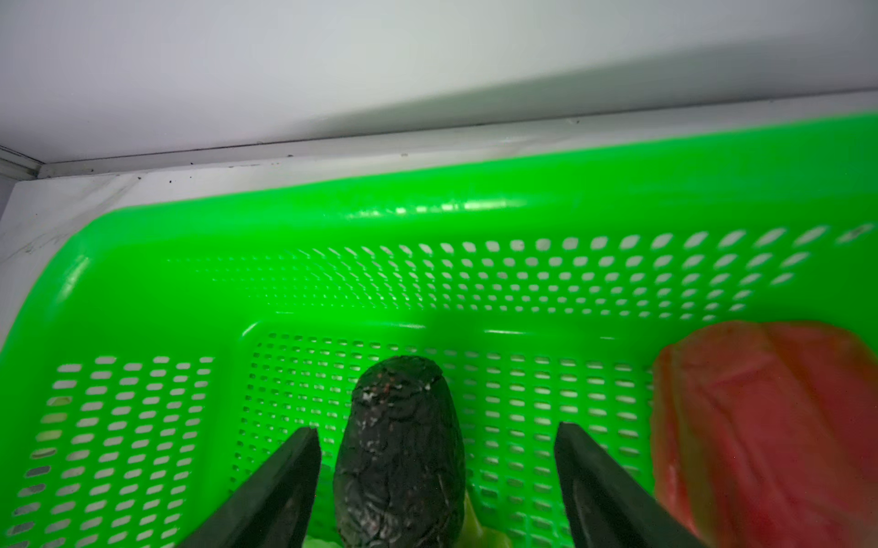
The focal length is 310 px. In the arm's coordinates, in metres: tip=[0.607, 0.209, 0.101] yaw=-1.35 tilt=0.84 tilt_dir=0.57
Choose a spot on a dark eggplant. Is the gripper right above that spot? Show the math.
Dark eggplant: at (400, 471)
Going straight down, the gripper lands at: (459, 423)
Error right in the picture ≈ -0.017 m
Error up in the picture ≈ -0.013 m
Picture right, in the arm's axes = (cos(yaw), sin(yaw)) = (cos(-1.35), sin(-1.35)) = (0.219, -0.976)
Picture up, in the arm's axes = (-sin(yaw), cos(yaw)) = (0.976, 0.219)
Move = error right × picture right + error up × picture up = -0.017 × (0.219, -0.976) + (-0.013) × (0.976, 0.219) = (-0.016, 0.014) m
New position = tip + move = (0.607, 0.209) + (-0.016, 0.014) = (0.591, 0.223) m
Length of the move = √((-0.016)² + 0.014²) = 0.021 m
Lined up (within 0.02 m)? 0.021 ≥ 0.02, so no
